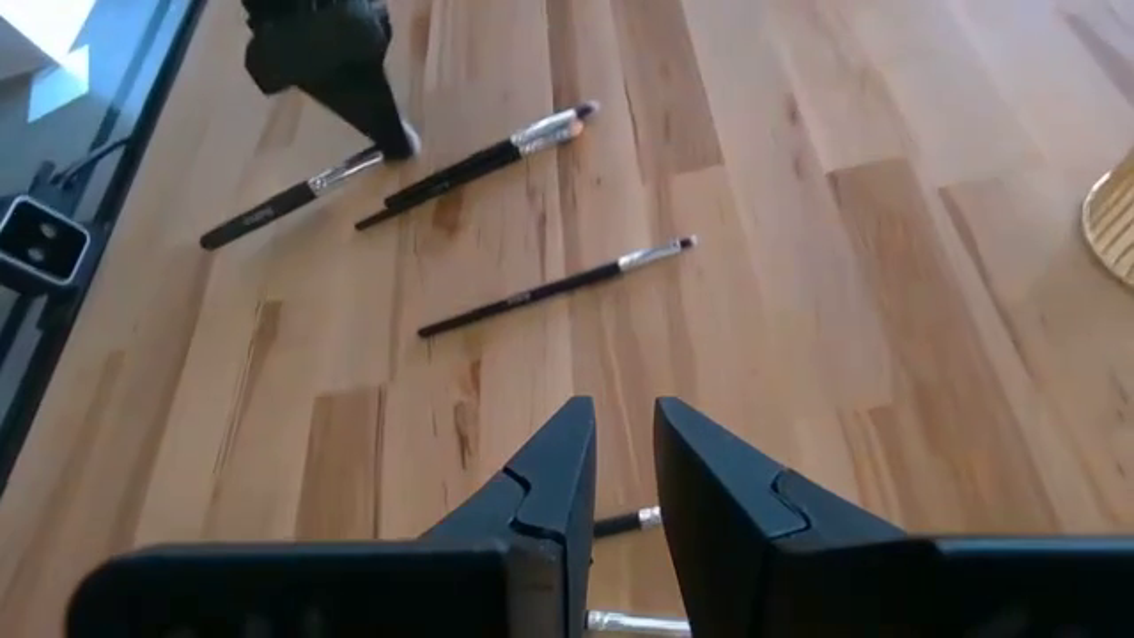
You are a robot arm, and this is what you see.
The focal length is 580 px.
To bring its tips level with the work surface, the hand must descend 127mm.
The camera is 232mm above the work surface.
